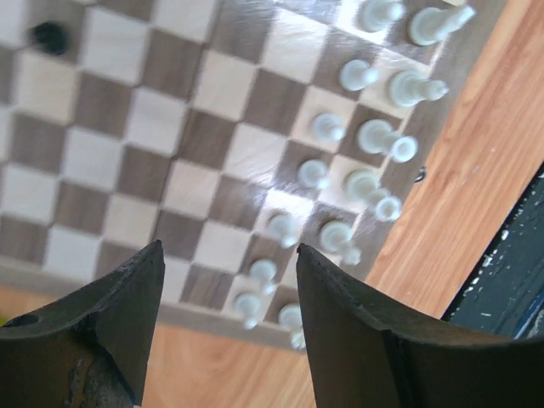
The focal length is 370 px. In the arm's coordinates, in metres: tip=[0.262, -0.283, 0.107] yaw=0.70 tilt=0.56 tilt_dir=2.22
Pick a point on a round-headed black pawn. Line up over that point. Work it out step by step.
Round-headed black pawn: at (50, 37)
Going straight down, the gripper lands at: (225, 197)
Offset right in the image: about -0.085 m
Offset up in the image: about 0.084 m
Image right, in the arm's axes = (cos(yaw), sin(yaw)) = (cos(0.70), sin(0.70)) = (0.765, 0.644)
Image up, in the arm's axes = (-sin(yaw), cos(yaw)) = (-0.644, 0.765)
Move = offset right * image right + offset up * image up = -0.085 * (0.765, 0.644) + 0.084 * (-0.644, 0.765) = (-0.119, 0.010) m
New position = tip + move = (0.262, -0.283) + (-0.119, 0.010) = (0.143, -0.273) m
Length of the move = sqrt((-0.119)^2 + 0.010^2) = 0.119 m
Already lined up (within 0.02 m)? 0.119 >= 0.02, so no
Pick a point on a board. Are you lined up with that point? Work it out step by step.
Board: at (117, 144)
Going straight down, the gripper lands at: (225, 197)
Offset right in the image: about -0.060 m
Offset up in the image: about 0.031 m
Image right, in the arm's axes = (cos(yaw), sin(yaw)) = (cos(0.70), sin(0.70)) = (0.765, 0.644)
Image up, in the arm's axes = (-sin(yaw), cos(yaw)) = (-0.644, 0.765)
Move = offset right * image right + offset up * image up = -0.060 * (0.765, 0.644) + 0.031 * (-0.644, 0.765) = (-0.066, -0.015) m
New position = tip + move = (0.262, -0.283) + (-0.066, -0.015) = (0.196, -0.298) m
Length of the move = sqrt((-0.066)^2 + (-0.015)^2) = 0.068 m
Lined up (within 0.02 m)? 0.068 >= 0.02, so no
